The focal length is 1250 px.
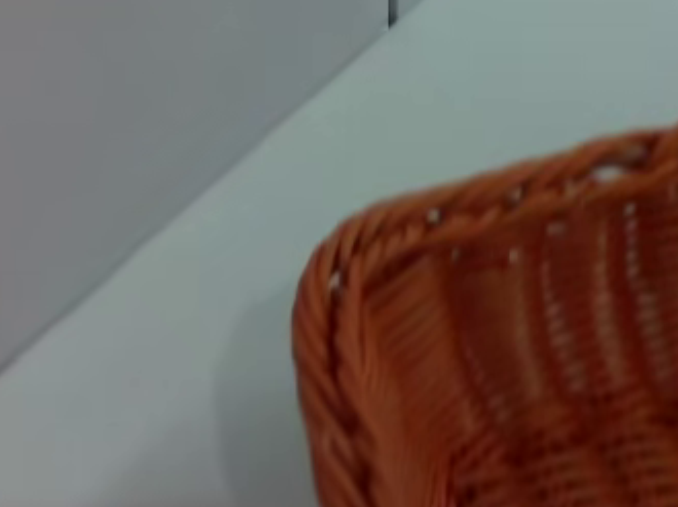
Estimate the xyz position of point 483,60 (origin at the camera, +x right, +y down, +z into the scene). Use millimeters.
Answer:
(50, -67, 430)

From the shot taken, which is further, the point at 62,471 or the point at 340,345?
the point at 62,471

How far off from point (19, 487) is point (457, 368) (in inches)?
5.13

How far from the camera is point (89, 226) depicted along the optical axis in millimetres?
367

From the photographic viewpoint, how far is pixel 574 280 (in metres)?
0.326

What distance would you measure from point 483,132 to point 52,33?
16.4cm

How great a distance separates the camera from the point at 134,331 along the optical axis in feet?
1.260

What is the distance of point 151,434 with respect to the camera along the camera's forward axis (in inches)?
14.46

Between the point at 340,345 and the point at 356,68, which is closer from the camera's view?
the point at 340,345

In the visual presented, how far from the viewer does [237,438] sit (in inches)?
14.35

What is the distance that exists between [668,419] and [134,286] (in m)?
0.165

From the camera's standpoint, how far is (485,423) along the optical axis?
1.098 feet

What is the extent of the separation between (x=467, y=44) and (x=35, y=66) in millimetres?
178

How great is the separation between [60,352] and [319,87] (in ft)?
0.403

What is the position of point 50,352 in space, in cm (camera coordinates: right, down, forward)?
(-8.7, 2.9, 38.1)

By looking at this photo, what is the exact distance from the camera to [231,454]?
362mm

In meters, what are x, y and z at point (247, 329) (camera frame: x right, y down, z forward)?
(-0.028, 0.023, 0.383)

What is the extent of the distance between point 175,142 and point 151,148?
0.010 m

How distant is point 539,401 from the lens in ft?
1.103

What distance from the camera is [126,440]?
36.6cm
